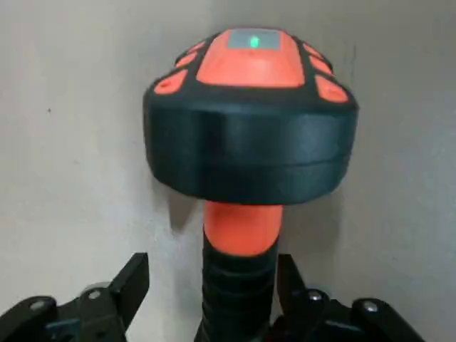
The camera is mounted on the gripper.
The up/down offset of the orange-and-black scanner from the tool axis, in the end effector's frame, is 76 mm up.
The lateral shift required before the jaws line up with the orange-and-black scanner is 15 mm to the right.
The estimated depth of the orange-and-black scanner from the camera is 69 mm.
